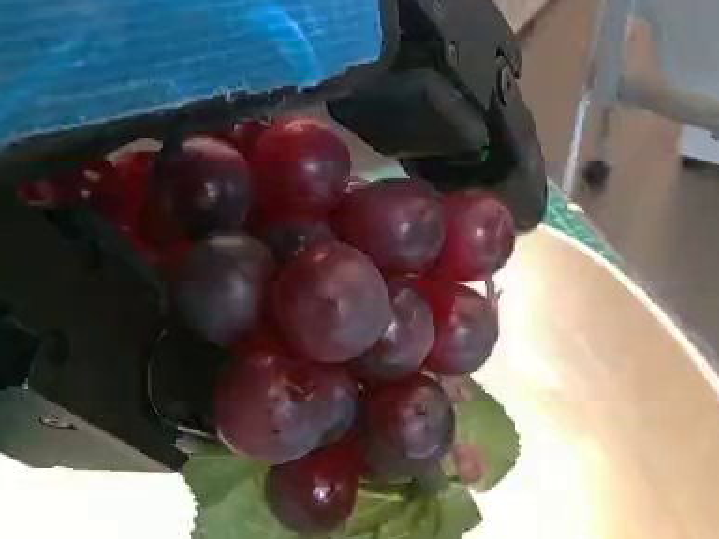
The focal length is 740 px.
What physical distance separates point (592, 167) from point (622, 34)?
86.7 cm

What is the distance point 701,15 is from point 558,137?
0.903m

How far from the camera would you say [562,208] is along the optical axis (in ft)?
1.288

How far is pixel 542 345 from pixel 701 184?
169.1 cm

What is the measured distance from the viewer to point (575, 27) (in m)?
2.328

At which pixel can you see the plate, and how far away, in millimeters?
[669,519], 249 millimeters

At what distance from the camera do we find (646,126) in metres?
1.994

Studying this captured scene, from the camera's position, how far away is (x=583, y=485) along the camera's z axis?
27.5 cm

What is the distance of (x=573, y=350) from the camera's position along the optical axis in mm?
295

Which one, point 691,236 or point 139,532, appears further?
point 691,236

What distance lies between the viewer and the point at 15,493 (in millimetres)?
229

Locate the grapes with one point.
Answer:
[321, 317]

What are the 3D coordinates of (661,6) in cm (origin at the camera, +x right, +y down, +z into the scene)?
(41.4, -36.0, 96.7)

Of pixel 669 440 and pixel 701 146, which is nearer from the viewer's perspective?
pixel 669 440

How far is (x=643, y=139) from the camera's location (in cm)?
194.7

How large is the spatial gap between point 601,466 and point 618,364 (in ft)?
0.127

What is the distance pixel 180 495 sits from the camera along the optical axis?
28.2 centimetres

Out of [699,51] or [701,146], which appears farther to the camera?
[701,146]

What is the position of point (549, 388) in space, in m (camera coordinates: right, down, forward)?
(0.077, 0.048, 0.299)
